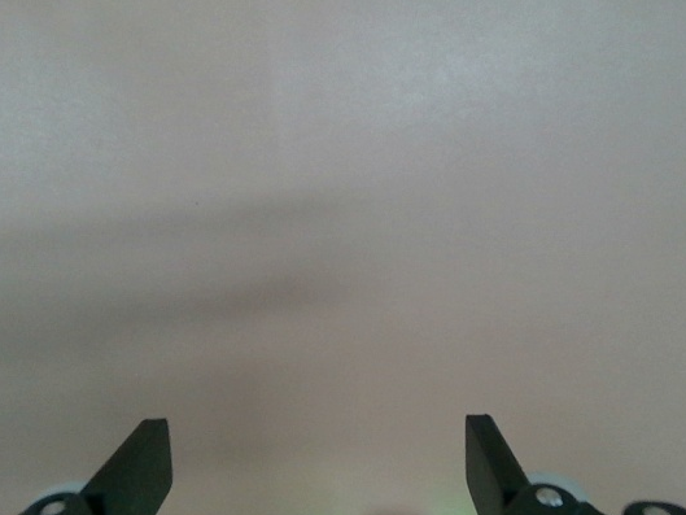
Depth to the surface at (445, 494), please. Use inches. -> 28.3
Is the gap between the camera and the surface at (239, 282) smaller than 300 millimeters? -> no
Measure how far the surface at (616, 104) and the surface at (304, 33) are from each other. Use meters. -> 0.377
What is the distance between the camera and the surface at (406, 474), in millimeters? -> 711
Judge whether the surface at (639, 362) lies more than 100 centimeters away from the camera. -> no
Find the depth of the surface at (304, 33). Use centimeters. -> 56.8
